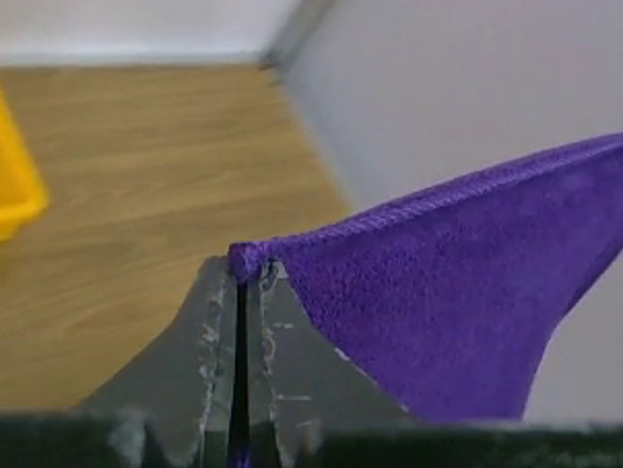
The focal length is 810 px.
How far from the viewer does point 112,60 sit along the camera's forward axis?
0.942m

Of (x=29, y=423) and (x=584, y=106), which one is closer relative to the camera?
(x=29, y=423)

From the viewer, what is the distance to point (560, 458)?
0.113 ft

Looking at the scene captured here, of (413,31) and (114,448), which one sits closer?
(114,448)

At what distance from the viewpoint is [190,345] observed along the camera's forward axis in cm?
10.0

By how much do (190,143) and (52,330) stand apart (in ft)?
1.036

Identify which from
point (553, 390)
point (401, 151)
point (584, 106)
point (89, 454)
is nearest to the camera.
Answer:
point (89, 454)

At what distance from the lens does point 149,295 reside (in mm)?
770

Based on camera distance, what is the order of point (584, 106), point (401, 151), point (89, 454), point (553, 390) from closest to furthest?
point (89, 454), point (584, 106), point (553, 390), point (401, 151)

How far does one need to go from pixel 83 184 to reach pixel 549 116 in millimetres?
485

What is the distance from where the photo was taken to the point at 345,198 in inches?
40.18

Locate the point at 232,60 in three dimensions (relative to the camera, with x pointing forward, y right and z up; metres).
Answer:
(1.073, -0.110, 0.237)

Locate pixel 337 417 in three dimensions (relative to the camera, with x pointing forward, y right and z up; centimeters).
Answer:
(8.0, 0.2, -1.8)

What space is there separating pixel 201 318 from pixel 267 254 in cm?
3.6

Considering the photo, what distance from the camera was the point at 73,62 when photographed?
0.905m

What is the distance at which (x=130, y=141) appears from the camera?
0.882 m

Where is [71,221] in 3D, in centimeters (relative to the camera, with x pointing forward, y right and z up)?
(77.3, -23.7, 1.3)

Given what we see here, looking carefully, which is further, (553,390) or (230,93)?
(230,93)

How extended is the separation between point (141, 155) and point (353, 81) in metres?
0.302

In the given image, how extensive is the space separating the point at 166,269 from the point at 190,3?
0.347 metres

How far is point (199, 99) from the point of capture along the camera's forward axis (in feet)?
3.235

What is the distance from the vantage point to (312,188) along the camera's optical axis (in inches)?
39.27

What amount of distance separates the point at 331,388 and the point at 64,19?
858 mm
